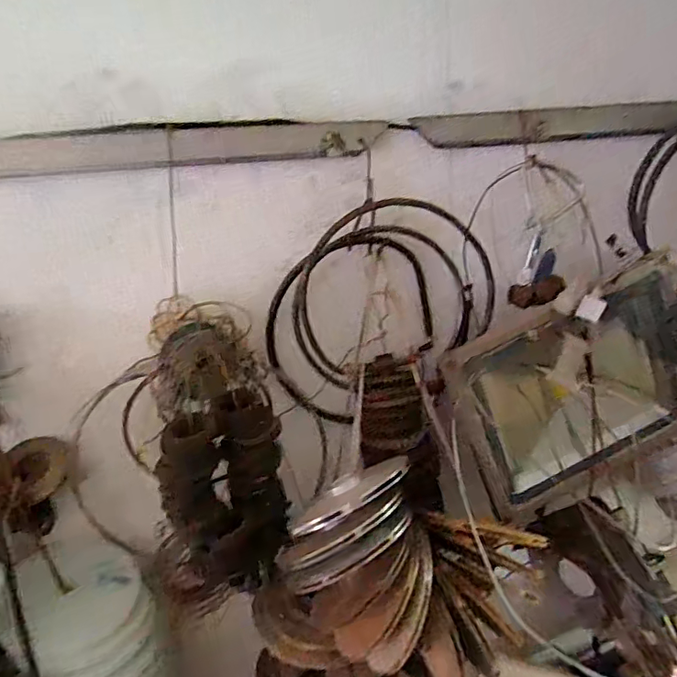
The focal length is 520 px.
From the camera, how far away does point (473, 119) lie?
475 mm

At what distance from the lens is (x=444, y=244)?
0.47 m

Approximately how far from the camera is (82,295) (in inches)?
18.56

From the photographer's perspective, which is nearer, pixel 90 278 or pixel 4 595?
pixel 4 595

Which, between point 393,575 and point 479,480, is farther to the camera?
point 479,480

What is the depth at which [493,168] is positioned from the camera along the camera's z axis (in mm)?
484

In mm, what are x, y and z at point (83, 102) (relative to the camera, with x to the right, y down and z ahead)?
(-210, -194, 432)

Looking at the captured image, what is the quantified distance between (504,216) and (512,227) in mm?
13

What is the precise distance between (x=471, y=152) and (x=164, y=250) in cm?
29.0

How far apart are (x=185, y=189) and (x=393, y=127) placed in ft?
0.63

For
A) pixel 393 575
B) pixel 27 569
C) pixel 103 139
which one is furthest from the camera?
pixel 27 569

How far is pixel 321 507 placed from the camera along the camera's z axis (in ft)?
1.35

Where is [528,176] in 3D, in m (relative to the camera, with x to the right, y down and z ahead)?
(0.172, -0.147, 0.475)

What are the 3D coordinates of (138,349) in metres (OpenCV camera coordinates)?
(-0.182, 0.010, 0.478)

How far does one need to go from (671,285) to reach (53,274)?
0.54 m

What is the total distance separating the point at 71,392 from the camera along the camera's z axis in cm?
48.1

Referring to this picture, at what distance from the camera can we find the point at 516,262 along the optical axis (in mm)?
484

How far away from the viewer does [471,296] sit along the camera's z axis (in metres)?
0.47

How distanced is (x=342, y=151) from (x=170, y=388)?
25.4cm

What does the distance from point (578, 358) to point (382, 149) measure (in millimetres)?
251

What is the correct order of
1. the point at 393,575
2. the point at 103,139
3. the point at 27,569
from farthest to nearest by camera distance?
1. the point at 27,569
2. the point at 103,139
3. the point at 393,575

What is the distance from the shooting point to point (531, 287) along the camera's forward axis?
0.48m
